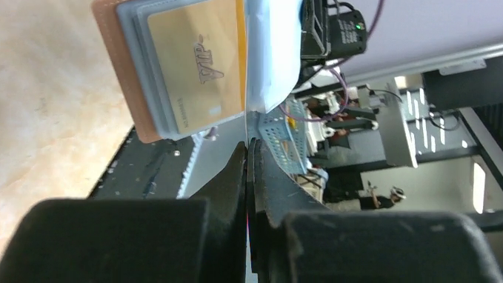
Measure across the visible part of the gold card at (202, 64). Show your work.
Actual span ~ 5.1 cm
Edge pixels: (162, 75), (246, 53)
Apparent span = sqrt((246 - 162)**2 + (75 - 53)**2) = 87 px
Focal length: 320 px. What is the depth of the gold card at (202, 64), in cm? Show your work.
Distance = focal length * actual span / apparent span = 320 * 5.1 / 87 = 18.8 cm
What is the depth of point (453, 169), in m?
4.28
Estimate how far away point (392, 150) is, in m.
1.07
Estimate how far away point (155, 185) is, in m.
0.40
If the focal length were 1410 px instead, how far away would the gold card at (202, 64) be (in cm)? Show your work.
Distance = focal length * actual span / apparent span = 1410 * 5.1 / 87 = 82.7 cm
